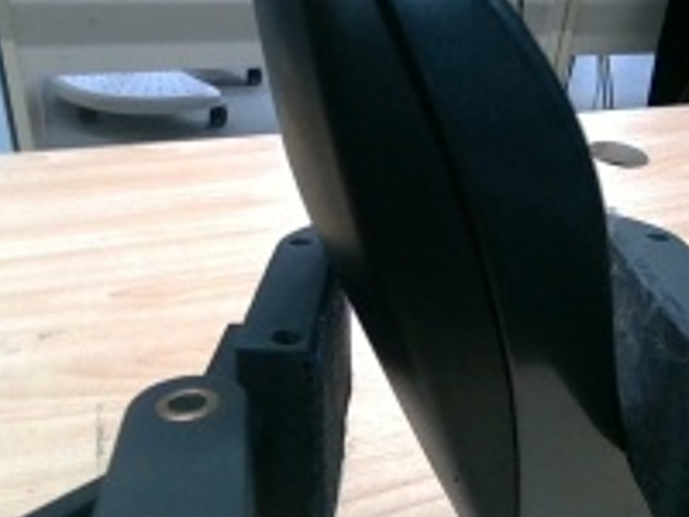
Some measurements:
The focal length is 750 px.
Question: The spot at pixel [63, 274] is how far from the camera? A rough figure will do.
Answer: The distance from the camera to the spot at pixel [63, 274] is 40 cm.

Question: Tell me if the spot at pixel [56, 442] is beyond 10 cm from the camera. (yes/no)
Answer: yes

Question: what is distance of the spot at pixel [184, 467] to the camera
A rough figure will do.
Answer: The spot at pixel [184, 467] has a depth from the camera of 6 cm.

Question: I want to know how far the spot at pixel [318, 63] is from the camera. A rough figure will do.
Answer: The spot at pixel [318, 63] lies at roughly 7 cm from the camera.

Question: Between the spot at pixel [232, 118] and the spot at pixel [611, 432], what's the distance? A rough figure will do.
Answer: The real-world distance between the spot at pixel [232, 118] and the spot at pixel [611, 432] is approximately 204 cm.

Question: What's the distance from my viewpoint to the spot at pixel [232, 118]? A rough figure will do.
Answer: The camera is separated from the spot at pixel [232, 118] by 205 cm.

